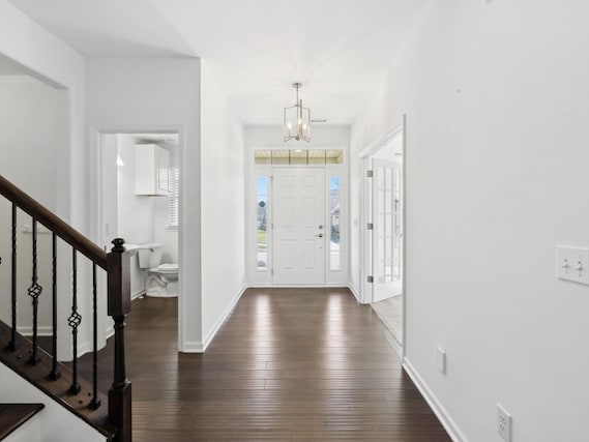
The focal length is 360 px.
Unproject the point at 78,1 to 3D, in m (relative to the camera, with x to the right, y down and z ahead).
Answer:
(-1.46, -1.48, 2.43)

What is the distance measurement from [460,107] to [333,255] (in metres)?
4.23

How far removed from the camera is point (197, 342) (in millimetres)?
3259

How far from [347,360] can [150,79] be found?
306cm

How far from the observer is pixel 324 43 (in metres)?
3.03

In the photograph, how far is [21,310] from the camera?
11.6 ft

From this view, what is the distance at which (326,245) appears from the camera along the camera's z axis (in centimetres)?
595

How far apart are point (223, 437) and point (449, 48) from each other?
8.50 feet

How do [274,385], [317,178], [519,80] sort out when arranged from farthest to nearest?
1. [317,178]
2. [274,385]
3. [519,80]

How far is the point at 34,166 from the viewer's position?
341cm

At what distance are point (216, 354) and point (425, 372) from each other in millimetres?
1771

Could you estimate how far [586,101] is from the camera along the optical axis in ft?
3.63

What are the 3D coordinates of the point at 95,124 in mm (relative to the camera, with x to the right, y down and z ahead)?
(-1801, -873, 3260)

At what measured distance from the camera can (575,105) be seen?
115 centimetres

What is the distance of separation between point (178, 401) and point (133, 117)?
2.42 meters

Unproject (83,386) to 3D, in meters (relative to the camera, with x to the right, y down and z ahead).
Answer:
(-1.14, 0.89, 1.94)

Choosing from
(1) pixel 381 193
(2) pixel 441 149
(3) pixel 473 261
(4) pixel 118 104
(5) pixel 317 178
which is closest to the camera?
(3) pixel 473 261

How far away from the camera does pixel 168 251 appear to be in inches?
231

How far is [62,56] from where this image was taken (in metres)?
2.97

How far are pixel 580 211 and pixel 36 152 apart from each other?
4113mm

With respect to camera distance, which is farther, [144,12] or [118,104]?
[118,104]

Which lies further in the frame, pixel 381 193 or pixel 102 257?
pixel 381 193

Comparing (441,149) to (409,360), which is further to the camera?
(409,360)
